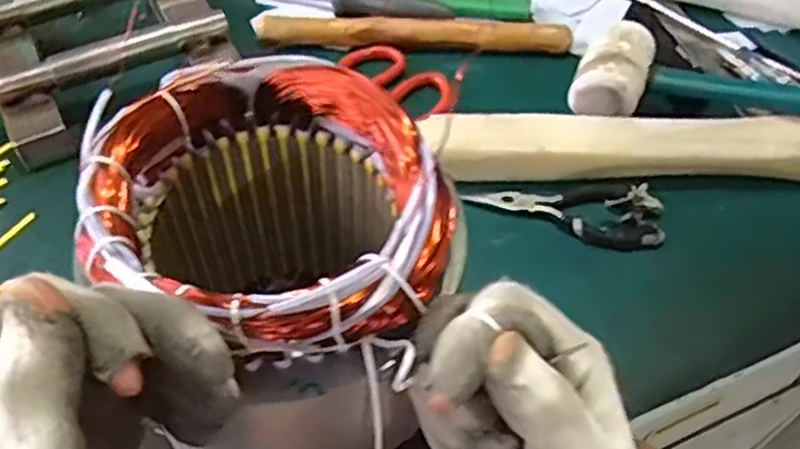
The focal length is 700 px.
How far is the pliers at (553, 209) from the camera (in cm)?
46.7
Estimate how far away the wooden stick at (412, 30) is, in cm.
55.7
